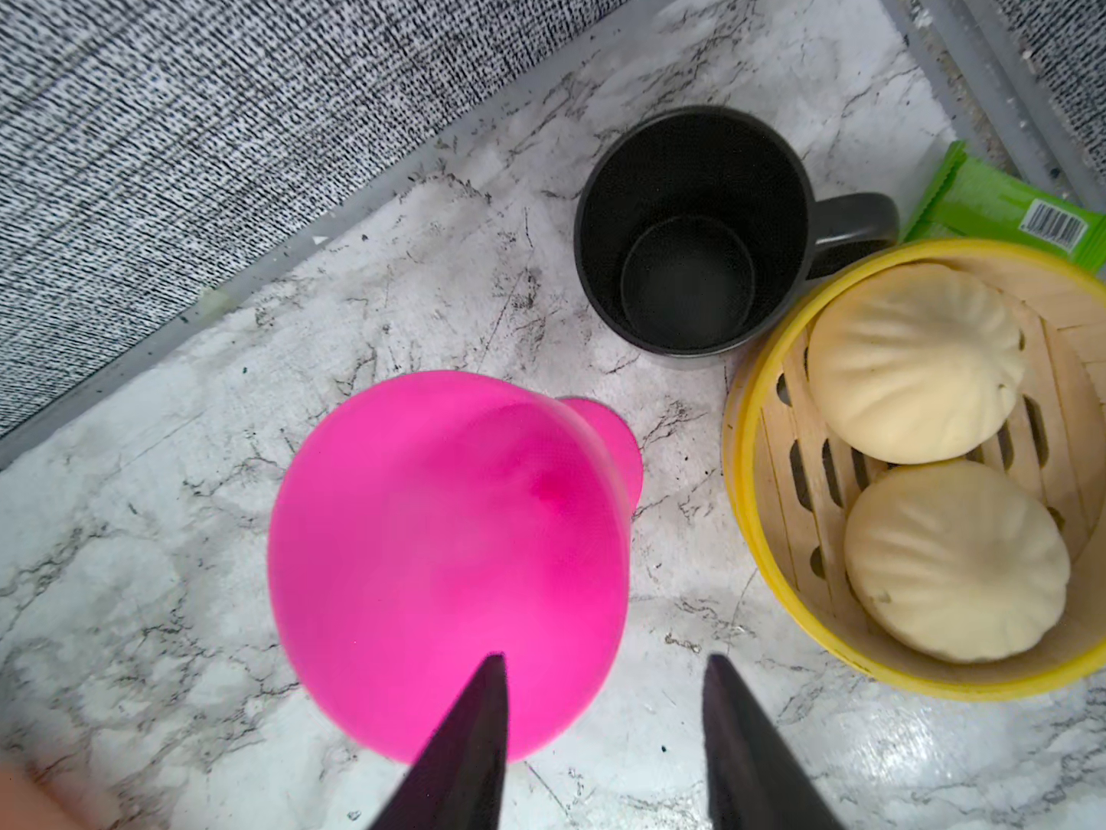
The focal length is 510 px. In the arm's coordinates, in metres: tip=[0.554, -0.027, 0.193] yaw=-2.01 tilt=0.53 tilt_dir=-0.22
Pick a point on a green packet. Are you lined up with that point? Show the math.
Green packet: pixel (975, 203)
Where the gripper would land: (653, 522)
Gap right in the image: about 0.150 m
Gap up in the image: about 0.144 m
Image right, in the arm's axes = (cos(yaw), sin(yaw)) = (cos(-2.01), sin(-2.01)) = (-0.425, -0.905)
Image up, in the arm's axes = (-sin(yaw), cos(yaw)) = (0.905, -0.425)
Move = gap right * image right + gap up * image up = 0.150 * (-0.425, -0.905) + 0.144 * (0.905, -0.425) = (0.067, -0.197) m
Goal = tip + move = (0.554, -0.027) + (0.067, -0.197) = (0.621, -0.224) m
Distance to move = sqrt(0.067^2 + (-0.197)^2) = 0.208 m
Lined up (within 0.02 m)? 0.208 >= 0.02, so no
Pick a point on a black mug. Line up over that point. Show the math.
Black mug: pixel (705, 231)
Where the gripper would land: (653, 522)
Gap right in the image: about 0.028 m
Gap up in the image: about 0.140 m
Image right, in the arm's axes = (cos(yaw), sin(yaw)) = (cos(-2.01), sin(-2.01)) = (-0.425, -0.905)
Image up, in the arm's axes = (-sin(yaw), cos(yaw)) = (0.905, -0.425)
Move = gap right * image right + gap up * image up = 0.028 * (-0.425, -0.905) + 0.140 * (0.905, -0.425) = (0.115, -0.085) m
Goal = tip + move = (0.554, -0.027) + (0.115, -0.085) = (0.669, -0.112) m
Distance to move = sqrt(0.115^2 + (-0.085)^2) = 0.143 m
Lined up to begin with (within 0.02 m)? 0.143 >= 0.02, so no
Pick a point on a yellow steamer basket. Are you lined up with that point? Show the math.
Yellow steamer basket: pixel (1103, 442)
Where the gripper would land: (653, 522)
Gap right in the image: about 0.188 m
Gap up in the image: about 0.041 m
Image right, in the arm's axes = (cos(yaw), sin(yaw)) = (cos(-2.01), sin(-2.01)) = (-0.425, -0.905)
Image up, in the arm's axes = (-sin(yaw), cos(yaw)) = (0.905, -0.425)
Move = gap right * image right + gap up * image up = 0.188 * (-0.425, -0.905) + 0.041 * (0.905, -0.425) = (-0.043, -0.188) m
Goal = tip + move = (0.554, -0.027) + (-0.043, -0.188) = (0.511, -0.215) m
Distance to move = sqrt((-0.043)^2 + (-0.188)^2) = 0.193 m
Lined up (within 0.02 m)? 0.193 >= 0.02, so no
